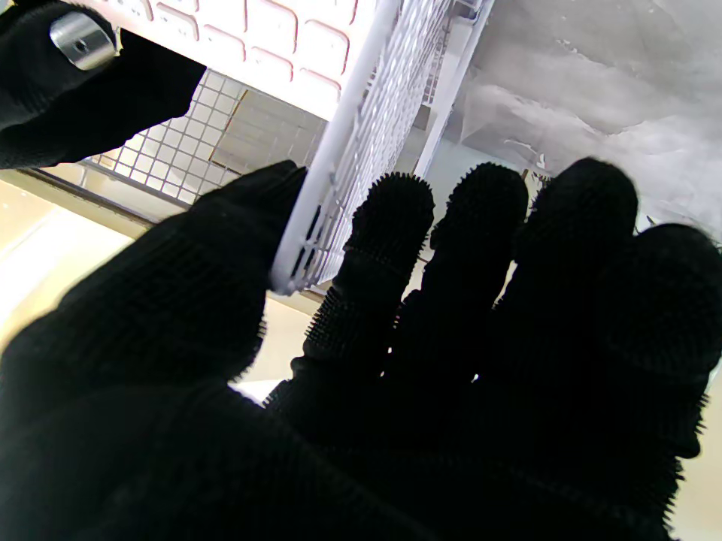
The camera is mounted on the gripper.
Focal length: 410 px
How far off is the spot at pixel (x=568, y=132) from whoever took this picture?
308mm
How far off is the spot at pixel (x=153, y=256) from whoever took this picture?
66mm
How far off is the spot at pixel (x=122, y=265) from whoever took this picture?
65mm
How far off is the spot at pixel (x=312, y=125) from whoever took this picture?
463mm
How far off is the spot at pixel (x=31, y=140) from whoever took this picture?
182mm
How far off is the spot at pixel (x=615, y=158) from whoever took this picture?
316mm
